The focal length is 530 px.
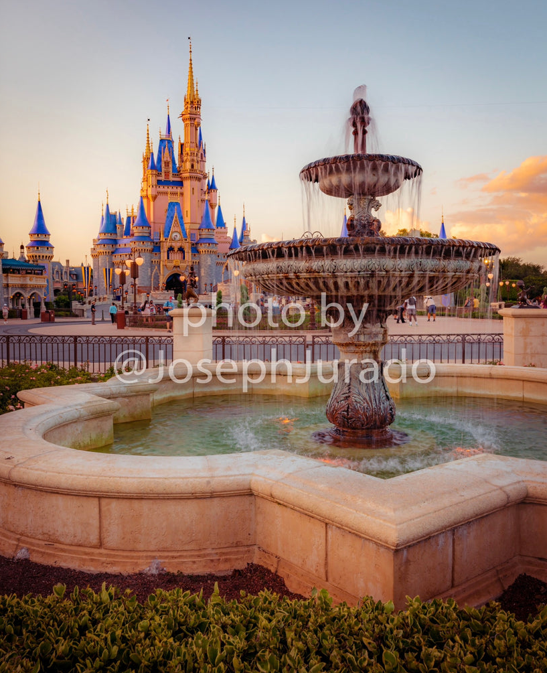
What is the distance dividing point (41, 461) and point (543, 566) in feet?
11.4

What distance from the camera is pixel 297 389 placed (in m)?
8.84

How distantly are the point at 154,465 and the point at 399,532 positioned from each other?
1.83 metres

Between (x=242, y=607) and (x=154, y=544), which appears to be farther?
(x=154, y=544)

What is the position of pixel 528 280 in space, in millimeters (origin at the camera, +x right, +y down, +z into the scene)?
(34063, -7422, 70376)

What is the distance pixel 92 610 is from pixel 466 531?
6.87 ft

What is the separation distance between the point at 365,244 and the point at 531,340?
808 centimetres

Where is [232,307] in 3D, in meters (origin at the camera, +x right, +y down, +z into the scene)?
(-2.34, -1.69, 30.27)

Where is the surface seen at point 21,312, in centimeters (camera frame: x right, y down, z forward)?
(-2474, -237, 5189)

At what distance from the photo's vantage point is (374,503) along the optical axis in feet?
9.93

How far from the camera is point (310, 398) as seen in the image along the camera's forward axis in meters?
8.74

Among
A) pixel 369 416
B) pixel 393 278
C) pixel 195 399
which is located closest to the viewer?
pixel 393 278

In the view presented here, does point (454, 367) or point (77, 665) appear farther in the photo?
point (454, 367)

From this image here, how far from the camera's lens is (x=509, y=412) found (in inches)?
300

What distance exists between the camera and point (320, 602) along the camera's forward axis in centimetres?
236

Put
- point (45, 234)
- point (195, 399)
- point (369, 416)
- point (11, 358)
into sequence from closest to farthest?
point (369, 416), point (195, 399), point (11, 358), point (45, 234)

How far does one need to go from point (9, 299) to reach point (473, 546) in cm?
6582

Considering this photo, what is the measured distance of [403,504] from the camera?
302 centimetres

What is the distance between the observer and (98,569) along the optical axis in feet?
11.5

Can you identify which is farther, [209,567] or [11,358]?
[11,358]

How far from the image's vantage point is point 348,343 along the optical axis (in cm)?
610

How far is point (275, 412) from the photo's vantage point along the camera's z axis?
26.0 ft

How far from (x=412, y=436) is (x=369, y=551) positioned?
361 cm
